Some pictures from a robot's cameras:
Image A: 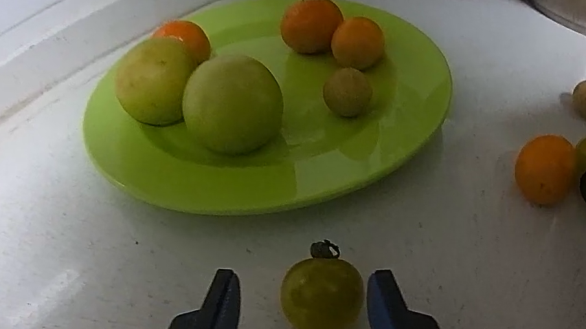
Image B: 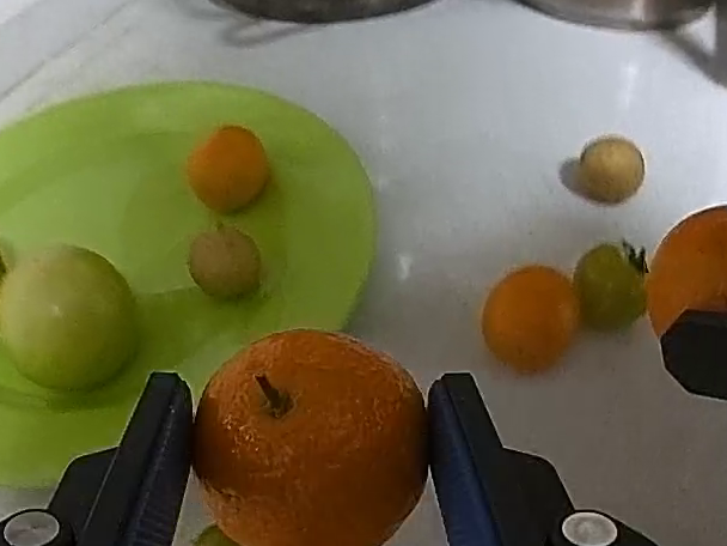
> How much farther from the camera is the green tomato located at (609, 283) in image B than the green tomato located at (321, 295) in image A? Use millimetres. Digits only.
106
